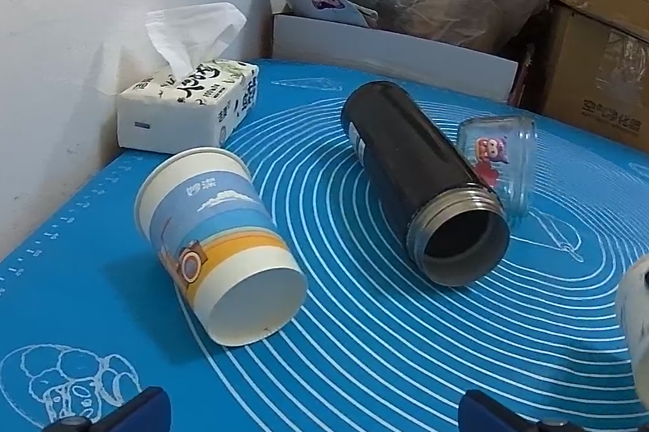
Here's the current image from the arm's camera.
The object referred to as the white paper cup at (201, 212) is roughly 0.102 metres long.
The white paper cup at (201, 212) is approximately 0.054 metres in width.
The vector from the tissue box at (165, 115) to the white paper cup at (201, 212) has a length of 0.179 metres.
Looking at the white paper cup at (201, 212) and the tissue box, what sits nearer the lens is the white paper cup.
